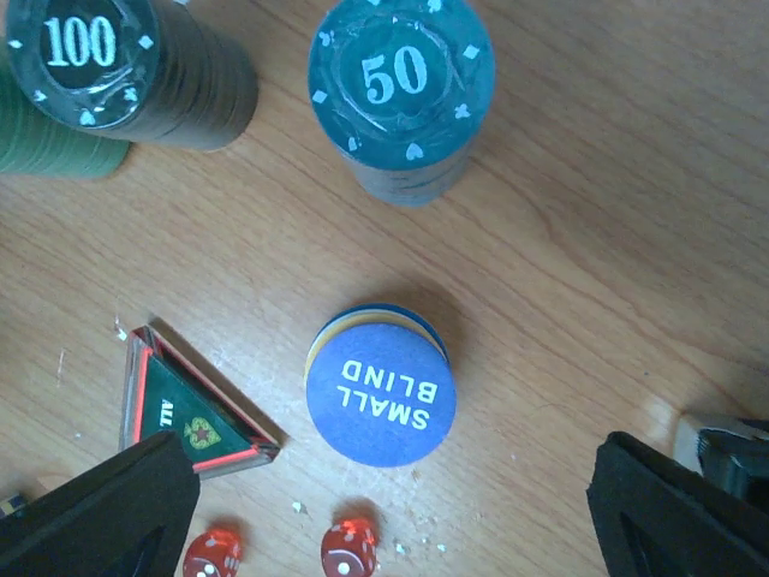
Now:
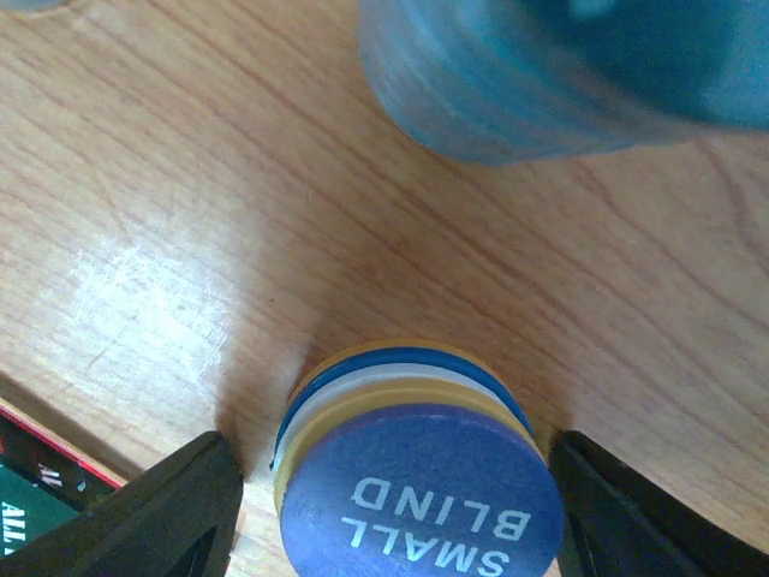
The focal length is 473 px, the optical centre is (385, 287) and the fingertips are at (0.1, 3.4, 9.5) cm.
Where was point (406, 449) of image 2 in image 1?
[368, 344]
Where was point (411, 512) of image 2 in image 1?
[373, 382]
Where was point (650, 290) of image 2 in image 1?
[509, 271]
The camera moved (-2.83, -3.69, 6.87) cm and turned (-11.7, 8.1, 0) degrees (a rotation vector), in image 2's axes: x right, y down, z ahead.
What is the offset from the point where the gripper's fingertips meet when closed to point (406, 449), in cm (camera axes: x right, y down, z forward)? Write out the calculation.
Match in image 1: (368, 344)
Lens distortion: small
With the camera's turn undone = (368, 344) rotated by (11.7, -8.1, 0) degrees = (300, 247)
Parallax in y = 247 - 449 = -202 px
Pixels from centre = 247 - 287 = -40 px
Depth = (focal length × move down - pixels from centre × move ahead) / parallax = (473 × (-3.69) - (-40) × 6.87) / (-202) = (-1745.37 - (-274.8)) / (-202) = -1470.57 / (-202) = 7.3 cm
Right of the camera = (x - centre x) × depth / focal length = (406 - 385) × 7.3 / 473 = 0.3 cm
Down from the camera = (y - centre y) × depth / focal length = (449 - 287) × 7.3 / 473 = 2.5 cm
Offset = (right, down, depth) - fingertips = (0.3, 2.5, 7.3) - (0.1, 3.4, 9.5) = (0.2, -0.9, -2.2) cm
If I closed now, would that point be between the fingertips? maybe
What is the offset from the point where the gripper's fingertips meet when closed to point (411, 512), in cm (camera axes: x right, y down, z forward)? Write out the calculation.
Match in image 1: (373, 382)
Lens distortion: small
With the camera's turn undone = (373, 382) rotated by (11.7, -8.1, 0) degrees = (306, 285)
Parallax in y = 285 - 512 = -227 px
Pixels from centre = 285 - 287 = -2 px
Depth = (focal length × move down - pixels from centre × move ahead) / parallax = (473 × (-3.69) - (-2) × 6.87) / (-227) = (-1745.37 - (-13.74)) / (-227) = -1731.63 / (-227) = 7.6 cm
Right of the camera = (x - centre x) × depth / focal length = (411 - 385) × 7.6 / 473 = 0.4 cm
Down from the camera = (y - centre y) × depth / focal length = (512 - 287) × 7.6 / 473 = 3.6 cm
Offset = (right, down, depth) - fingertips = (0.4, 3.6, 7.6) - (0.1, 3.4, 9.5) = (0.3, 0.2, -1.9) cm
If I closed now, would that point be between the fingertips? yes
